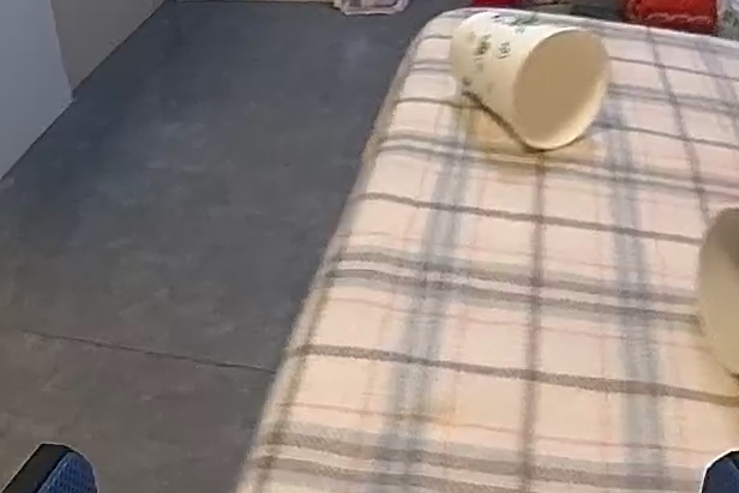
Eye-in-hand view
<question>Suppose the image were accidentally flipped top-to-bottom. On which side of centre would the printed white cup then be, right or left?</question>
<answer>right</answer>
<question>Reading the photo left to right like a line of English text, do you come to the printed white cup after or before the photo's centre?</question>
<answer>after</answer>
